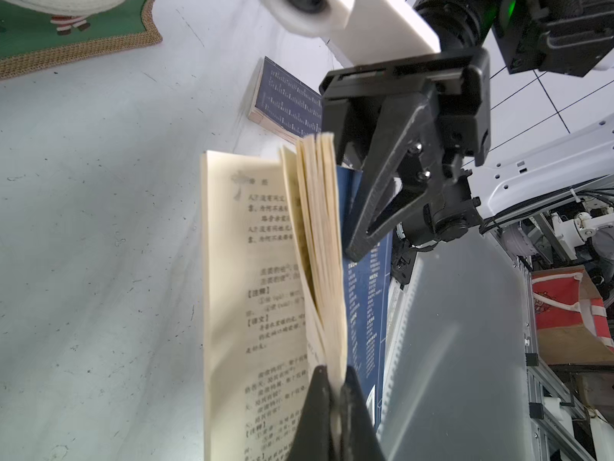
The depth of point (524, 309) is 67.7 cm.
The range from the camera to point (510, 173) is 33.7 cm.
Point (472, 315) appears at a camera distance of 52.7 cm.
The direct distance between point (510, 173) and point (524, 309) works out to 55.4 cm.
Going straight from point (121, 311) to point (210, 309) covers 17.7 cm.
